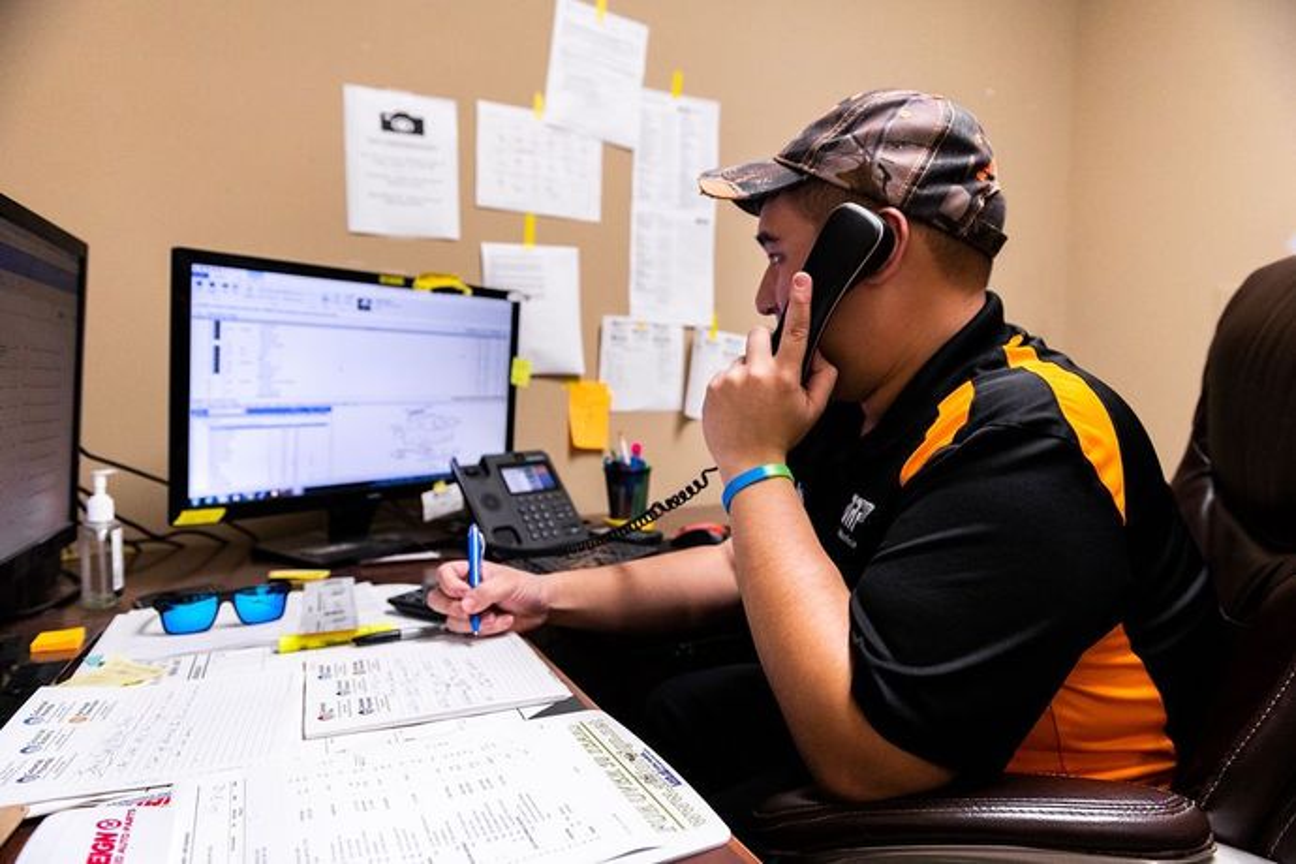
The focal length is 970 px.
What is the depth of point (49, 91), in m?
1.258
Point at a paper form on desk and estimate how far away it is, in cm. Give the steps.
Location: (421, 682)
Edge pixels: (307, 694), (551, 671)
Size in pixels = √((551 − 307)² + (694 − 671)²) = 245 px
Real size ≈ 21.5 cm
Depth = focal length × real size ÷ size in pixels = 970 × 21.5 ÷ 245 = 85.1 cm
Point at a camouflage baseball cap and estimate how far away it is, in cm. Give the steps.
Location: (889, 162)
Edge pixels: (705, 173), (994, 173)
Size in pixels = 994 − 705 = 289 px
Real size ≈ 27.3 cm
Depth = focal length × real size ÷ size in pixels = 970 × 27.3 ÷ 289 = 91.6 cm
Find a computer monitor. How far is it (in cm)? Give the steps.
Location: (327, 395)
Edge pixels: (173, 402), (511, 384)
Size in pixels = √((511 − 173)² + (402 − 384)²) = 338 px
Real size ≈ 44.6 cm
Depth = focal length × real size ÷ size in pixels = 970 × 44.6 ÷ 338 = 128.0 cm
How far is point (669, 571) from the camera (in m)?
1.164
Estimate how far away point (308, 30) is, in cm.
138.8
